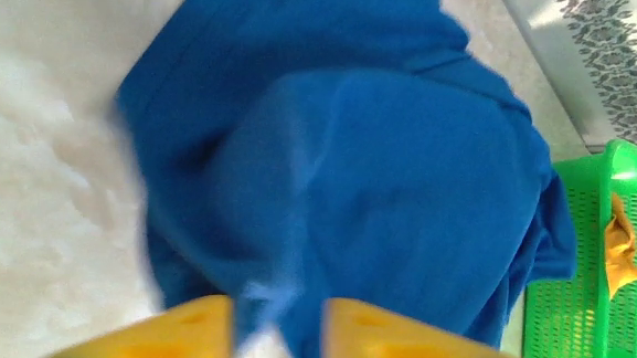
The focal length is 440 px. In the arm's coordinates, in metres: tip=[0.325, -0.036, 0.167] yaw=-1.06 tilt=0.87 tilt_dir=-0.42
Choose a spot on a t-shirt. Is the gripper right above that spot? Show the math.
T-shirt: pixel (372, 145)
Going straight down, the gripper lands at: (58, 236)
Error right in the image ≈ 0.181 m
Error up in the image ≈ 0.049 m
Image right, in the arm's axes = (cos(yaw), sin(yaw)) = (cos(-1.06), sin(-1.06)) = (0.489, -0.872)
Image up, in the arm's axes = (-sin(yaw), cos(yaw)) = (0.872, 0.489)
Move = error right × image right + error up × image up = 0.181 × (0.489, -0.872) + 0.049 × (0.872, 0.489) = (0.131, -0.134) m
Goal = tip + move = (0.325, -0.036) + (0.131, -0.134) = (0.456, -0.170) m
Distance to move = √(0.131² + (-0.134)²) = 0.187 m
Lined up (within 0.02 m)? 0.187 ≥ 0.02, so no
